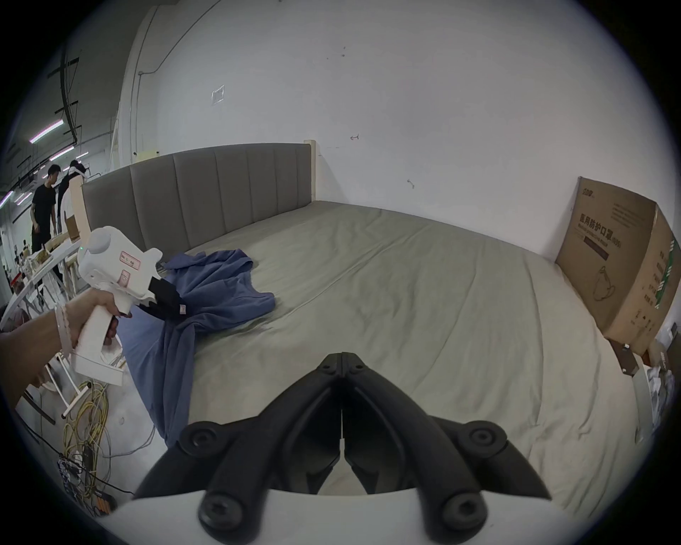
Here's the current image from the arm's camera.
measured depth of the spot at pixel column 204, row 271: 0.432 m
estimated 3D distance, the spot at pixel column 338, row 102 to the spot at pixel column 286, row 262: 0.990 m
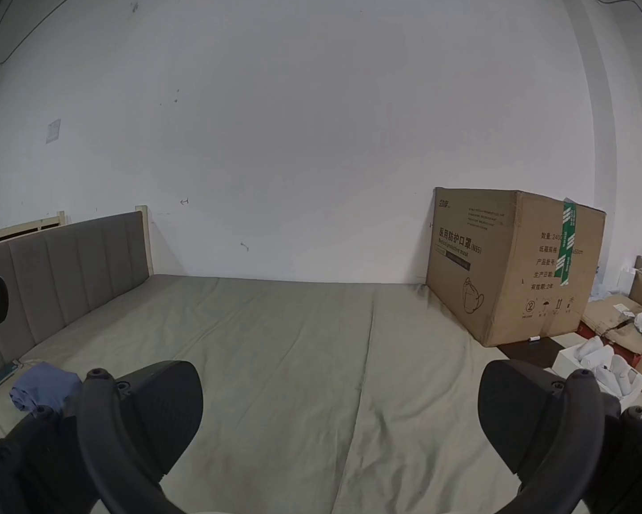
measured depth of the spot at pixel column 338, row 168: 1.101 m
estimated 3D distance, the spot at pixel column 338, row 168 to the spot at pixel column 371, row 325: 0.700 m
